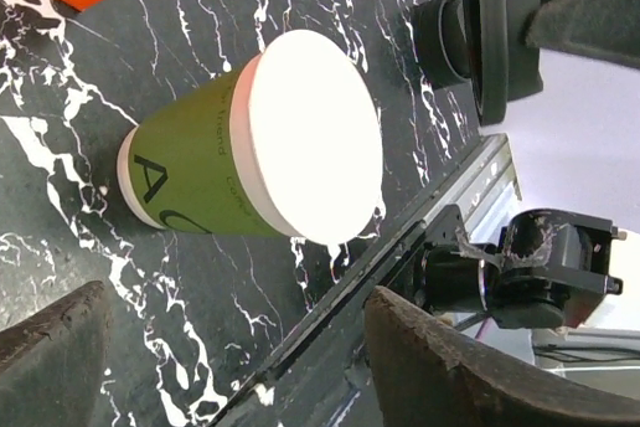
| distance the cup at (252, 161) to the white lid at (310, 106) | 4.0 cm. |
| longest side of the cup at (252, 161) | 11.2 cm. |
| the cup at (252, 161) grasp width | 7.4 cm. |
